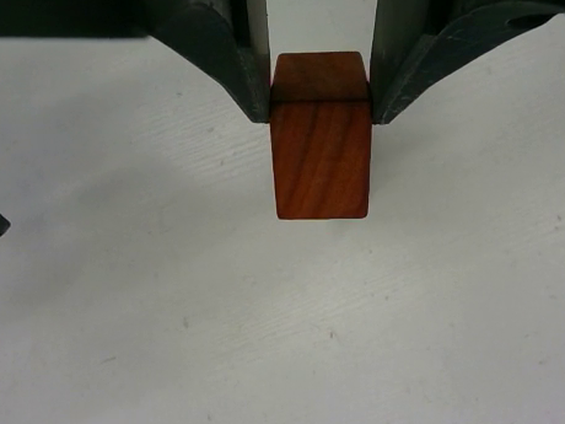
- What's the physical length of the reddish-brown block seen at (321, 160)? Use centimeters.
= 5.7
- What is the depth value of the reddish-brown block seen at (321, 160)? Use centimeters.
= 14.6
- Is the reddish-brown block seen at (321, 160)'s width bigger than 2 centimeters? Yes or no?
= yes
